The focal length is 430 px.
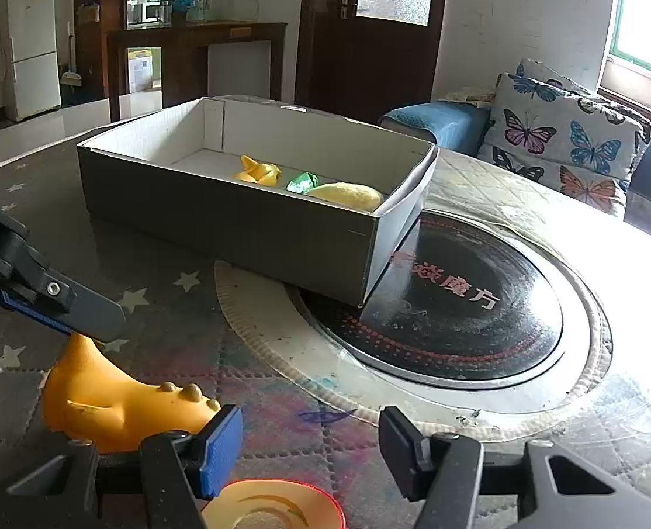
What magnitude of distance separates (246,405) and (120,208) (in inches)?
8.79

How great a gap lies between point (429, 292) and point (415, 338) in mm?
56

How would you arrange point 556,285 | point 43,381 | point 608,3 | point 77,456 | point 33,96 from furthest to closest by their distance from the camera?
point 33,96 > point 608,3 > point 556,285 > point 43,381 > point 77,456

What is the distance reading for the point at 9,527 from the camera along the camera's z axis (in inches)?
1.76

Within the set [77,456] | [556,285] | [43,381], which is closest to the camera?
[77,456]

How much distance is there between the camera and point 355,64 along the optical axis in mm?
2374

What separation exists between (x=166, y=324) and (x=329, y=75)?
8.344 ft

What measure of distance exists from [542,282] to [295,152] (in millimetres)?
285

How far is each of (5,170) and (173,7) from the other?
2.548m

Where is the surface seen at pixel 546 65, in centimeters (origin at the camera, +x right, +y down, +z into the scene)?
(98.7, -91.8, 162.4)

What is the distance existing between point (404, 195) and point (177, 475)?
0.251 meters

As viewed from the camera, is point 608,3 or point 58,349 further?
point 608,3

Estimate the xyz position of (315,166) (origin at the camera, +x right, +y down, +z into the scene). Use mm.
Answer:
(-10, -106, 461)

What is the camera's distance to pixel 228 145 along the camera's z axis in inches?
19.36

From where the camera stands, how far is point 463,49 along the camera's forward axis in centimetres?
182.2

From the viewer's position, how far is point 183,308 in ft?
0.900

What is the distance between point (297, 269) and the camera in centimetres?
29.5

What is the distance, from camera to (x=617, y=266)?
0.398 metres

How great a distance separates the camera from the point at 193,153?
0.494 m

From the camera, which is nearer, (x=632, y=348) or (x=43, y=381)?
(x=43, y=381)

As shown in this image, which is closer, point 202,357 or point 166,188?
point 202,357

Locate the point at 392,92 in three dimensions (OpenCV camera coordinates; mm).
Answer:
(379, -978, 2299)

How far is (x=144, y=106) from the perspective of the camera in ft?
11.086
